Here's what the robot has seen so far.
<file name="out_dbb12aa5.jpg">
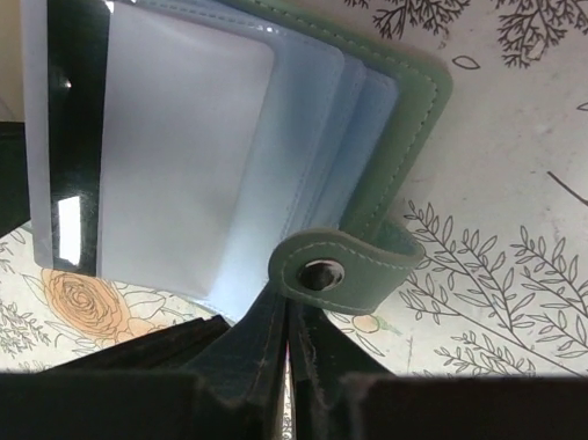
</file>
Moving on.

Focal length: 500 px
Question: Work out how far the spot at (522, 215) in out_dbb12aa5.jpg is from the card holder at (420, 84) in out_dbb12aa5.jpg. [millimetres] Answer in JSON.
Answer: {"estimate_mm": 41}

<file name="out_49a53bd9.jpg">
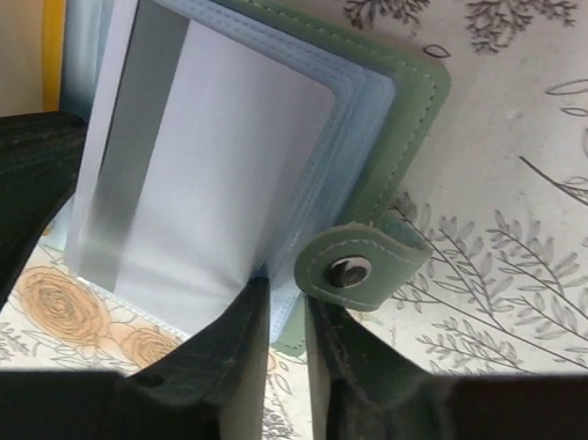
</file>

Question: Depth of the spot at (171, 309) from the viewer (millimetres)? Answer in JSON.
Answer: {"estimate_mm": 156}

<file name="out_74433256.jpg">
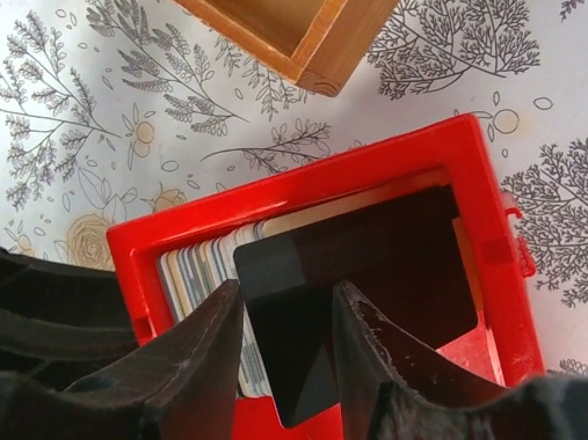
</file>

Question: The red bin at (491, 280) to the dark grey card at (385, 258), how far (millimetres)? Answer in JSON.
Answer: {"estimate_mm": 29}

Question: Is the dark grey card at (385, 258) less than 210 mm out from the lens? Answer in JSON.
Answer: {"estimate": true}

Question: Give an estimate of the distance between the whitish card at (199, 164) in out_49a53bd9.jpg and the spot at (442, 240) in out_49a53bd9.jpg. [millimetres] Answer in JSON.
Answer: {"estimate_mm": 67}

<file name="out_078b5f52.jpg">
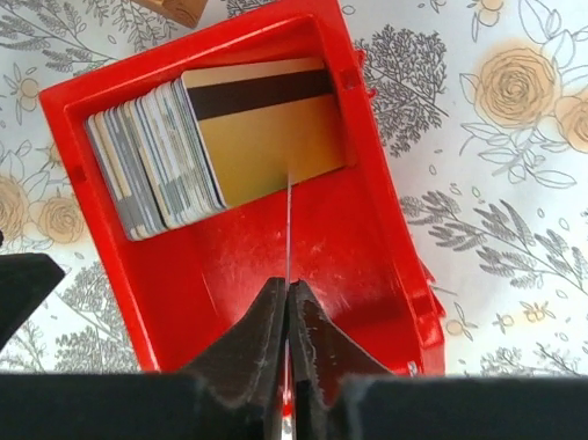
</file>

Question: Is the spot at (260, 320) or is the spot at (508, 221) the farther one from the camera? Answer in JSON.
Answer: {"estimate": "spot at (508, 221)"}

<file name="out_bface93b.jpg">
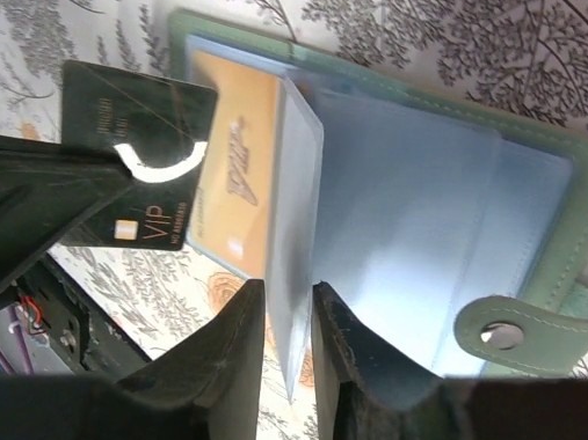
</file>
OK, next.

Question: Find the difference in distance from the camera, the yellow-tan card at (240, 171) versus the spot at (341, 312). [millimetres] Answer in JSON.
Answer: {"estimate_mm": 85}

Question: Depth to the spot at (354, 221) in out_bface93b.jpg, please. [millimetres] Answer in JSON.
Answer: {"estimate_mm": 174}

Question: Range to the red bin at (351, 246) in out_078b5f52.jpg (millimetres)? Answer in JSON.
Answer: {"estimate_mm": 266}

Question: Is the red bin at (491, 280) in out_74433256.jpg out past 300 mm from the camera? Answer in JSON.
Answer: {"estimate": false}

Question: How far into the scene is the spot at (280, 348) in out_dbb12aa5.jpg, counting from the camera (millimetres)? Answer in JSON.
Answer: {"estimate_mm": 92}

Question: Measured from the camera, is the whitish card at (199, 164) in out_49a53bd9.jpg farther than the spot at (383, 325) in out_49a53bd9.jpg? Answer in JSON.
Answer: {"estimate": false}

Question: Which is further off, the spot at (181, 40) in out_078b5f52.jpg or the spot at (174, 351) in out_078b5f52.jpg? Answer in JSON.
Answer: {"estimate": "spot at (174, 351) in out_078b5f52.jpg"}

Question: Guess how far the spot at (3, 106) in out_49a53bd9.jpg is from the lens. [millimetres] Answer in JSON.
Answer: {"estimate_mm": 146}

